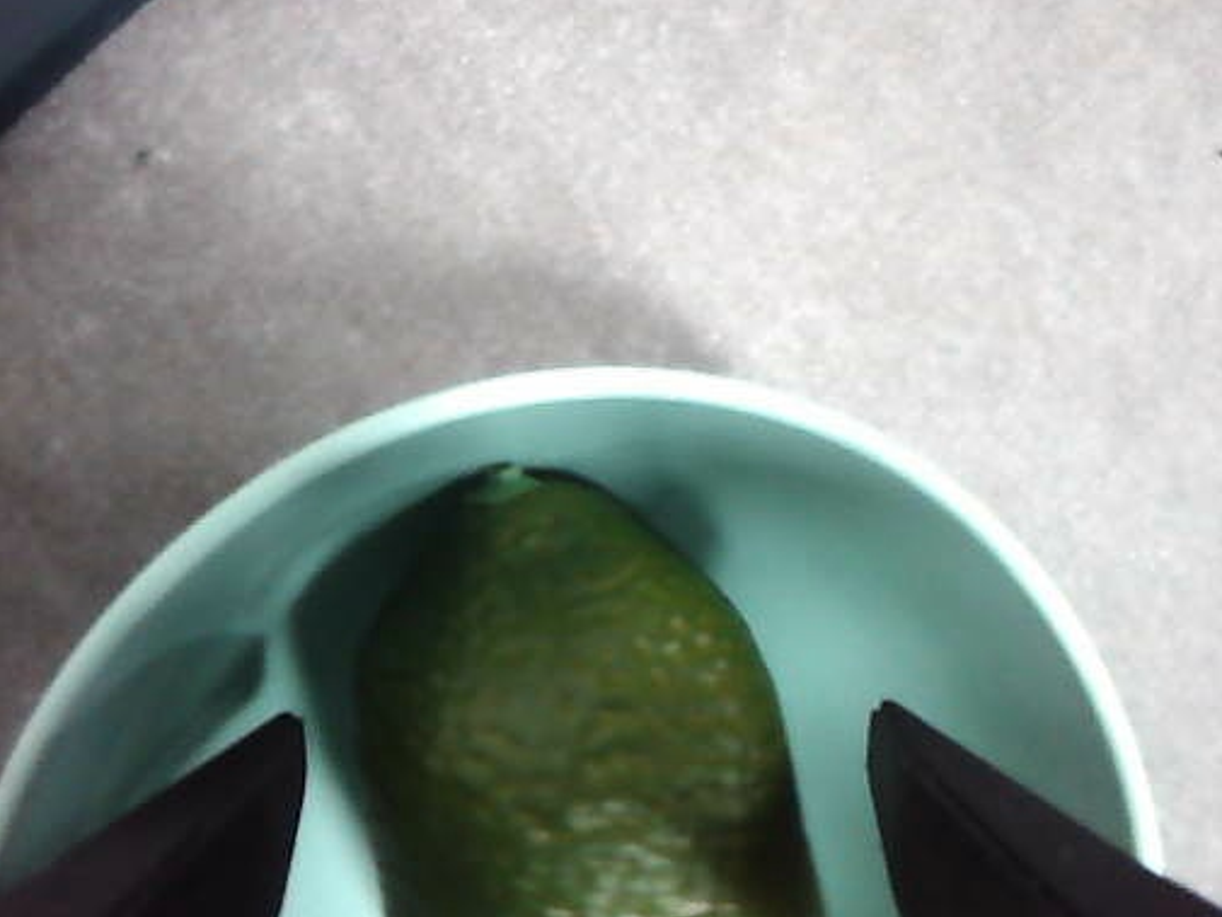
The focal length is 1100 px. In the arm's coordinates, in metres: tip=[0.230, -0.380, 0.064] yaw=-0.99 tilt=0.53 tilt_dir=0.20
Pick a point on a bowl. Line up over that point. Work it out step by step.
Bowl: at (877, 581)
Where the gripper would land: (600, 739)
Offset right in the image ≈ 0.038 m
Offset up in the image ≈ 0.018 m
Image right, in the arm's axes = (cos(yaw), sin(yaw)) = (cos(-0.99), sin(-0.99)) = (0.549, -0.836)
Image up, in the arm's axes = (-sin(yaw), cos(yaw)) = (0.836, 0.549)
Move = offset right × image right + offset up × image up = 0.038 × (0.549, -0.836) + 0.018 × (0.836, 0.549) = (0.036, -0.022) m
New position = tip + move = (0.230, -0.380) + (0.036, -0.022) = (0.266, -0.402) m
Length of the move = √(0.036² + (-0.022)²) = 0.042 m
Lined up already (within 0.02 m)? 0.042 ≥ 0.02, so no
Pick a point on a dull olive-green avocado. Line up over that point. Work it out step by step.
Dull olive-green avocado: at (598, 879)
Where the gripper would land: (600, 739)
Offset right in the image ≈ -0.004 m
Offset up in the image ≈ -0.011 m
Image right, in the arm's axes = (cos(yaw), sin(yaw)) = (cos(-0.99), sin(-0.99)) = (0.549, -0.836)
Image up, in the arm's axes = (-sin(yaw), cos(yaw)) = (0.836, 0.549)
Move = offset right × image right + offset up × image up = -0.004 × (0.549, -0.836) + (-0.011) × (0.836, 0.549) = (-0.011, -0.003) m
New position = tip + move = (0.230, -0.380) + (-0.011, -0.003) = (0.219, -0.383) m
Length of the move = √((-0.011)² + (-0.003)²) = 0.011 m
Lined up already (within 0.02 m)? 0.011 < 0.02, so yes
